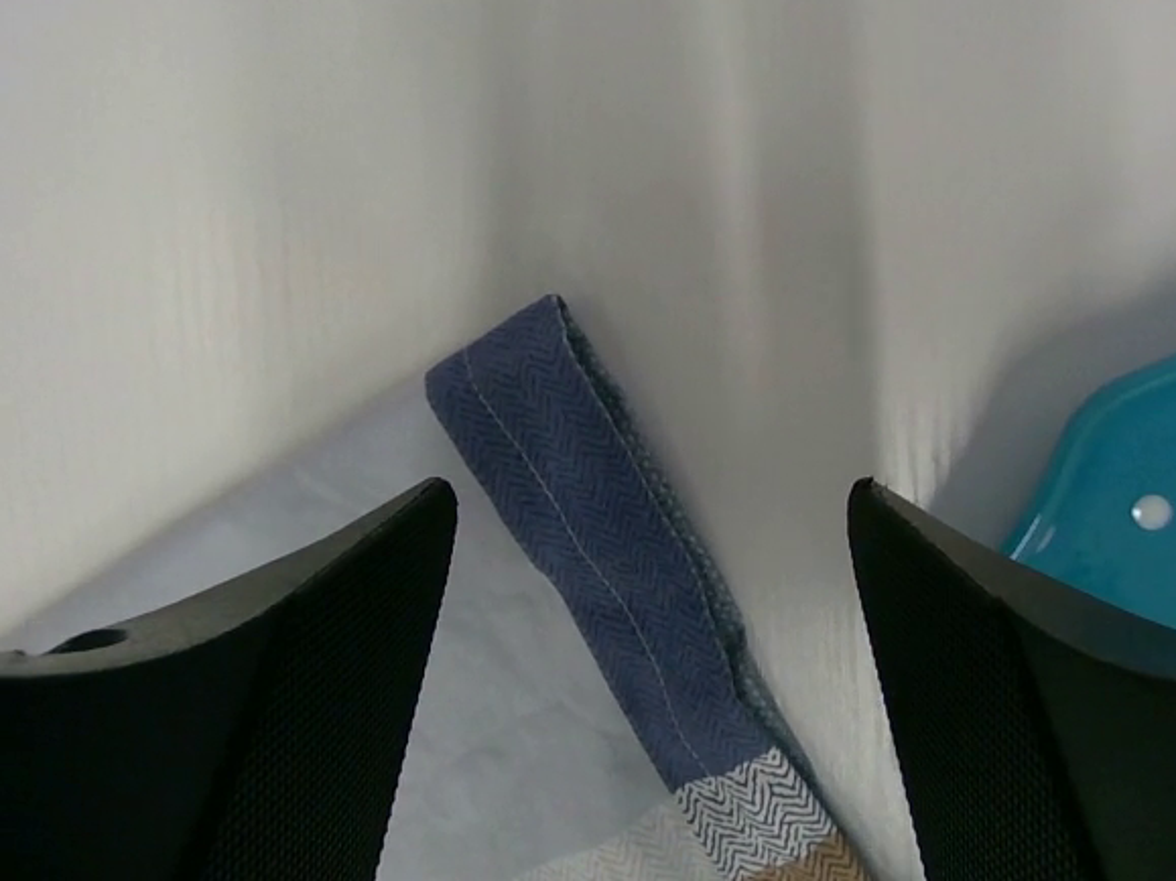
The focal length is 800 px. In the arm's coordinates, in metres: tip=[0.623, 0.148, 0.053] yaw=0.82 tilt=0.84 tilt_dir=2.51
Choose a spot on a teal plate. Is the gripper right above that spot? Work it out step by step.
Teal plate: pixel (1162, 514)
Going straight down, the gripper lands at: (664, 453)
Error right in the image ≈ 0.104 m
Error up in the image ≈ -0.011 m
Image right, in the arm's axes = (cos(yaw), sin(yaw)) = (cos(0.82), sin(0.82)) = (0.682, 0.731)
Image up, in the arm's axes = (-sin(yaw), cos(yaw)) = (-0.731, 0.682)
Move = error right × image right + error up × image up = 0.104 × (0.682, 0.731) + (-0.011) × (-0.731, 0.682) = (0.079, 0.069) m
Goal = tip + move = (0.623, 0.148) + (0.079, 0.069) = (0.702, 0.217) m
Distance to move = √(0.079² + 0.069²) = 0.105 m
Lined up (within 0.02 m)? 0.105 ≥ 0.02, so no
